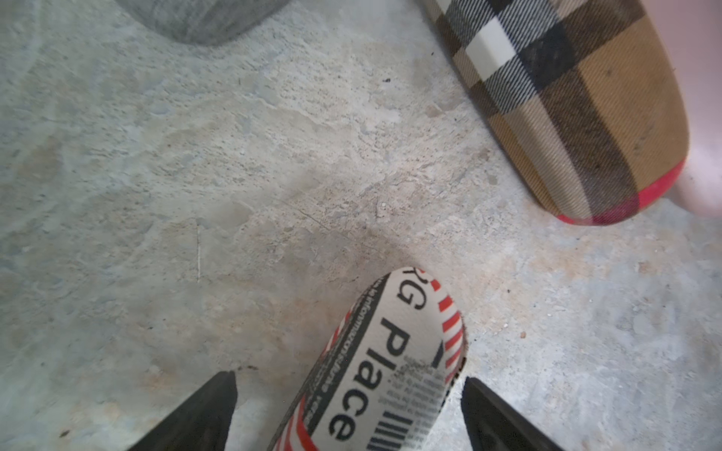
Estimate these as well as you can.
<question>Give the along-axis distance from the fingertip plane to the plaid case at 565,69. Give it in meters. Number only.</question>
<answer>0.058</answer>
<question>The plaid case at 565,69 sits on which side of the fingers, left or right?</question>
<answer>right</answer>
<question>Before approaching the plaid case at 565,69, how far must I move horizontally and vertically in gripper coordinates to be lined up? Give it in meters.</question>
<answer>right by 0.087 / up by 0.099</answer>
